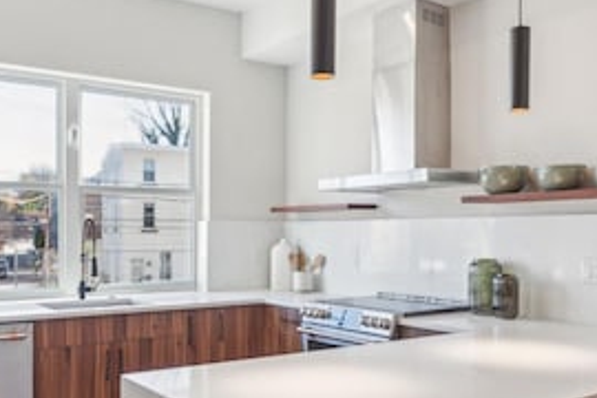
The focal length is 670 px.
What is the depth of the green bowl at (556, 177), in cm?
294.3
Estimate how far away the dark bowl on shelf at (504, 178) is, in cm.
317.0
